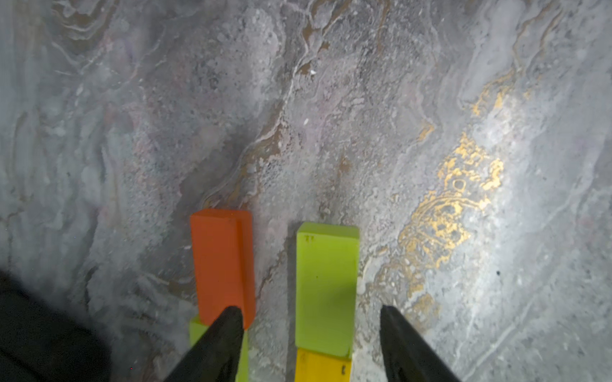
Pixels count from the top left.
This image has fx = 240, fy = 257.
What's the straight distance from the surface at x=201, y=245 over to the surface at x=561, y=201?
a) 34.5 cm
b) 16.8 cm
b
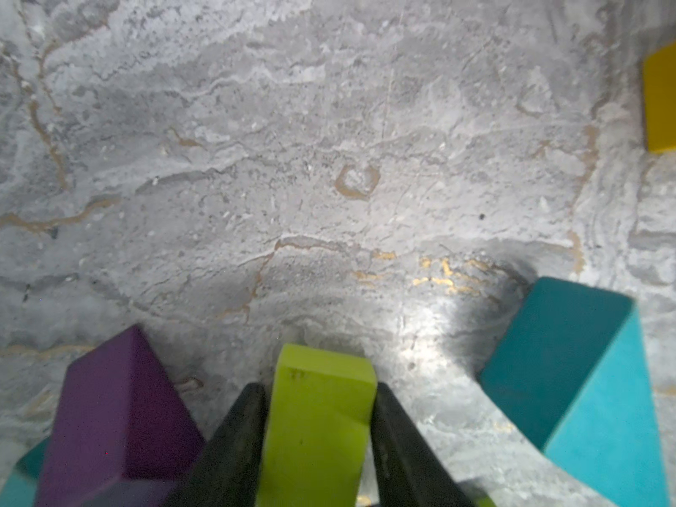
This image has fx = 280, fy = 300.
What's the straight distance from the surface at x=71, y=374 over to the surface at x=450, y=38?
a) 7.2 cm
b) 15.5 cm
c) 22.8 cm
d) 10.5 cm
b
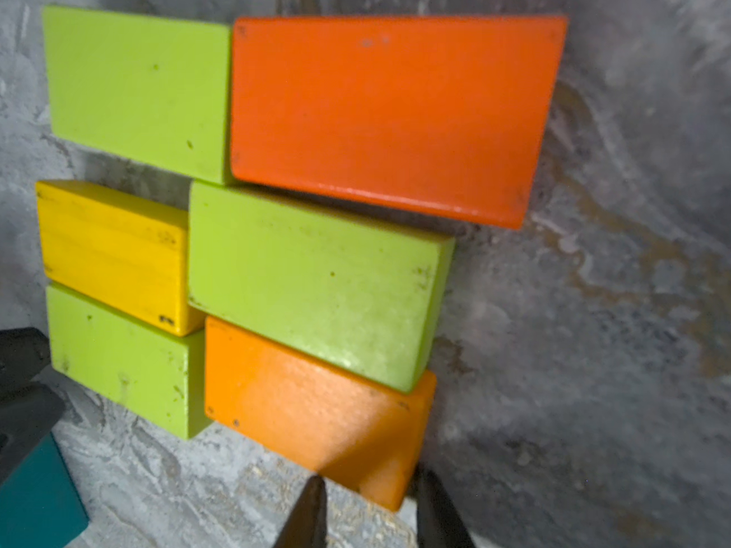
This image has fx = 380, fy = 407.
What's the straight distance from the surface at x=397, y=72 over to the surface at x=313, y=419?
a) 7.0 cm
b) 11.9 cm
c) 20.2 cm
a
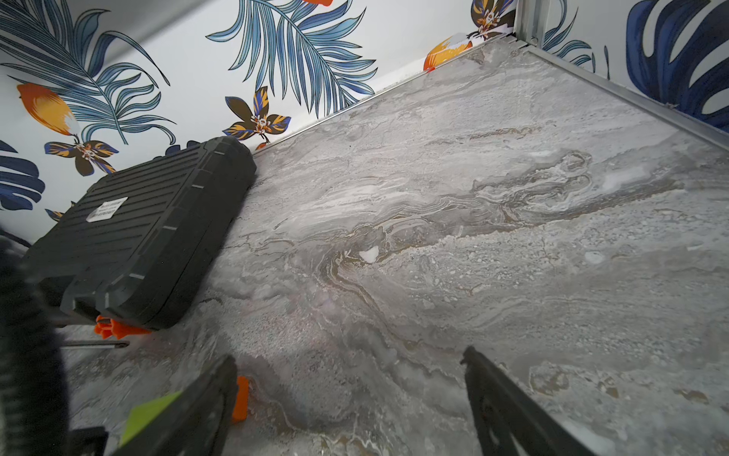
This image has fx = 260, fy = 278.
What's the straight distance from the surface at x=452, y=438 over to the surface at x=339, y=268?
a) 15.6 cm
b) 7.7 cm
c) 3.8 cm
a
